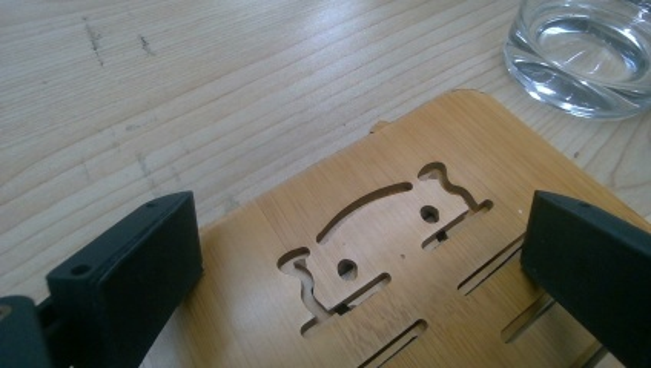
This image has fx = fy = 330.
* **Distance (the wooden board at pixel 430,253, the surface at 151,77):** 13.7cm
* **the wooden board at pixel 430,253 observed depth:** 9.9cm
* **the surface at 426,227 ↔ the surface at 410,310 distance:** 2.6cm
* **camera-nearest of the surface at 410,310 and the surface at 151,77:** The surface at 410,310
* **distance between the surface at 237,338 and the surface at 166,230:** 3.7cm
